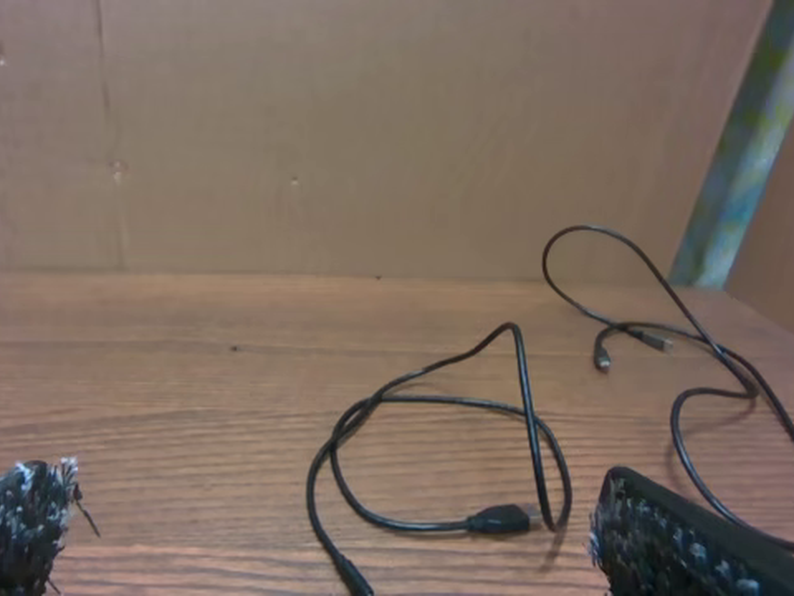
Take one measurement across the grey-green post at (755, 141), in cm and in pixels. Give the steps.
Actual size ≈ 6.4 cm
Edge pixels: (725, 129), (777, 150)
Apparent size = √((777 - 725)² + (150 - 129)²) = 56 px
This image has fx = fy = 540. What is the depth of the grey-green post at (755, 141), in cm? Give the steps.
Distance = focal length × actual size / apparent size = 540 × 6.4 / 56 = 61.7 cm
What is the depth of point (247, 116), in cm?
56.0
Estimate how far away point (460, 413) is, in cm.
41.1
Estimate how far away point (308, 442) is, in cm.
37.3
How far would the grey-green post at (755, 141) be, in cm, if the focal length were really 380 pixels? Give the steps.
Distance = focal length × actual size / apparent size = 380 × 6.4 / 56 = 43.4 cm
